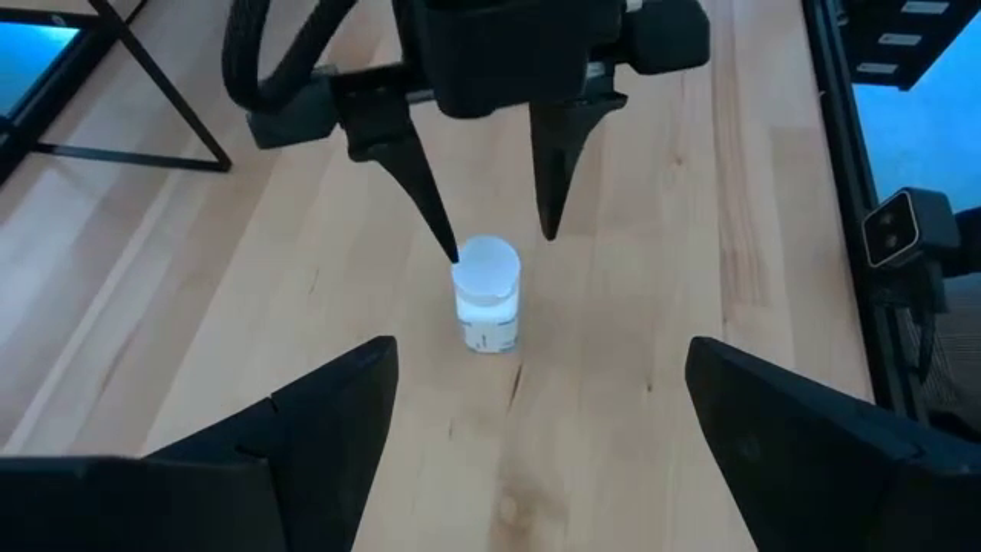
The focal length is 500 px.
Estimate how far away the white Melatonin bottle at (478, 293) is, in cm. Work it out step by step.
Actual size ≈ 3.7 cm
Opposite edges: (454, 293), (518, 293)
Size in pixels = 518 - 454 = 64 px
Depth = focal length × actual size / size in pixels = 500 × 3.7 / 64 = 28.9 cm
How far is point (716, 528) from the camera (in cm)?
29.0
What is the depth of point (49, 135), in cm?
46.8
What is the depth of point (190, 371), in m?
0.352
